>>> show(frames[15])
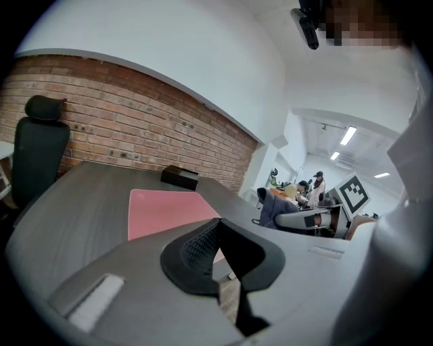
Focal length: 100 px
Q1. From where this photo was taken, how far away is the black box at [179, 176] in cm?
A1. 64.9 cm

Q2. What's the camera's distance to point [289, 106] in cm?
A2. 120.3 cm

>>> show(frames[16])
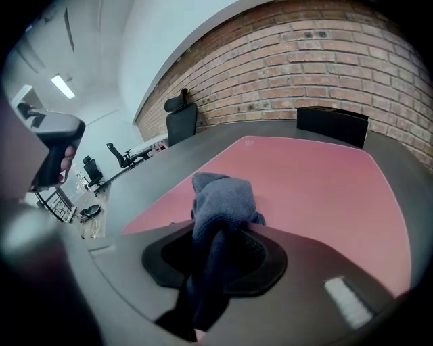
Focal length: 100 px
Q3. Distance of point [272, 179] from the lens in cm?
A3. 15.4 cm

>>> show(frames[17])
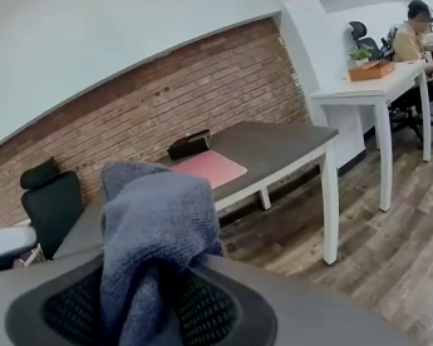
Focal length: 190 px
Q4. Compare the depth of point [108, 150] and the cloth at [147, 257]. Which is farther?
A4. Point [108, 150]

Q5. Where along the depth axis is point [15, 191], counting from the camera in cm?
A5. 96.6 cm

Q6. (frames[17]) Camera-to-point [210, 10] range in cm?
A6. 104.2 cm

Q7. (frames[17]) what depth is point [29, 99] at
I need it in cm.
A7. 76.6 cm

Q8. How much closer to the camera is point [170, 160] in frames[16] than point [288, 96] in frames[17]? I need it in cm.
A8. 118.7 cm

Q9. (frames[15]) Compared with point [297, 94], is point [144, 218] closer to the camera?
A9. Yep

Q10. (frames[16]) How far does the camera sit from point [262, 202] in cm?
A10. 12.5 cm

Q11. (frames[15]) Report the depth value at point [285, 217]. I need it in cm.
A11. 16.3 cm

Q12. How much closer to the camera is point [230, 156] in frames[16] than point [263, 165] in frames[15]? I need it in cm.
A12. 116.7 cm

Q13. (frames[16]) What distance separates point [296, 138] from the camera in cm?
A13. 24.9 cm

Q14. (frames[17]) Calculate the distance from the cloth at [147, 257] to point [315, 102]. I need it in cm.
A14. 158.7 cm

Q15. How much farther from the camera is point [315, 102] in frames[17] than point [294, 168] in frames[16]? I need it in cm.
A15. 120.4 cm

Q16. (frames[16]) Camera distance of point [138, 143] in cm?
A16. 335.9 cm

